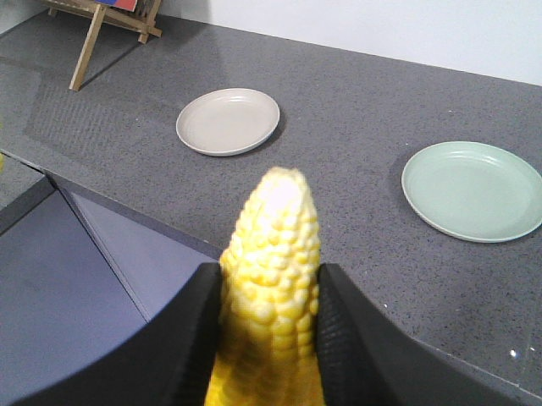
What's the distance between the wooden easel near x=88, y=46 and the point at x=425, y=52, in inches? 28.6 in
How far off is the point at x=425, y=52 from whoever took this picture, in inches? 34.7 in
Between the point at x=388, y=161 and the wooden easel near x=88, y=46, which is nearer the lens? the point at x=388, y=161
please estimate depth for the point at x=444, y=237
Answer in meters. 0.588 m
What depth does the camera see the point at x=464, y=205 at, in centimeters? 61.5 cm
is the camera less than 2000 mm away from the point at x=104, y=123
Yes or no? yes
